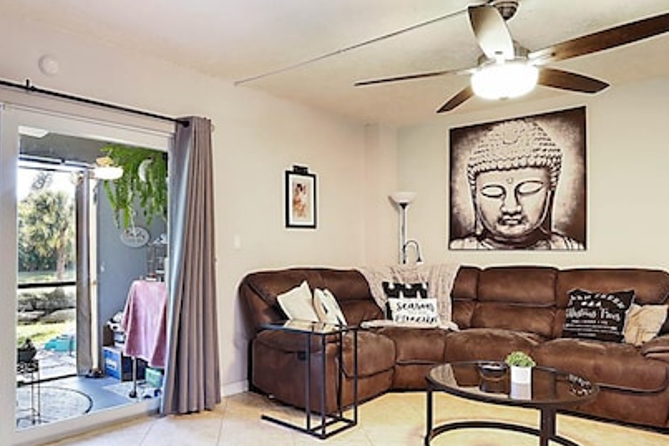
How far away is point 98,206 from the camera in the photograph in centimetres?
348

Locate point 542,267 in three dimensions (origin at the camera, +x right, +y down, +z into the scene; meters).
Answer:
(1.84, 0.41, 4.84)

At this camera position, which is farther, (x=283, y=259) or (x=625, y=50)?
(x=283, y=259)

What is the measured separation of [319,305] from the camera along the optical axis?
4.32 metres

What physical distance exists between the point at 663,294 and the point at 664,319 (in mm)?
217

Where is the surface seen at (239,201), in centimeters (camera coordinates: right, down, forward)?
(-81, -18, 430)

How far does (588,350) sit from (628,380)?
292 mm

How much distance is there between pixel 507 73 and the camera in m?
2.81

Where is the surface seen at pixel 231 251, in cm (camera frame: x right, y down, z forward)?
(-86, 24, 421)

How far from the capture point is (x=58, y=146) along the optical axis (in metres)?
3.21

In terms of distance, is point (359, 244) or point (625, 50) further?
point (359, 244)

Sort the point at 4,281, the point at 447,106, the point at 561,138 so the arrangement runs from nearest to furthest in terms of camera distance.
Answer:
1. the point at 4,281
2. the point at 447,106
3. the point at 561,138

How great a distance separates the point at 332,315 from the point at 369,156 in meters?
2.18

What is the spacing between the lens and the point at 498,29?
101 inches

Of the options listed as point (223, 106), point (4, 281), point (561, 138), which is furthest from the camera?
point (561, 138)

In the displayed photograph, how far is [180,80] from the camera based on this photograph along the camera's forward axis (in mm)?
3875

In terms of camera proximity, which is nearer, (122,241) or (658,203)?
(122,241)

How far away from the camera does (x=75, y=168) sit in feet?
10.9

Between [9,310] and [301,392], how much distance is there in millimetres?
1995

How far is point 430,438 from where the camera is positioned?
123 inches

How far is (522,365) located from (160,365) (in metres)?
2.46

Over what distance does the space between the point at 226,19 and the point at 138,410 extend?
8.87 feet

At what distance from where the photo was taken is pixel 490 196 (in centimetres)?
535
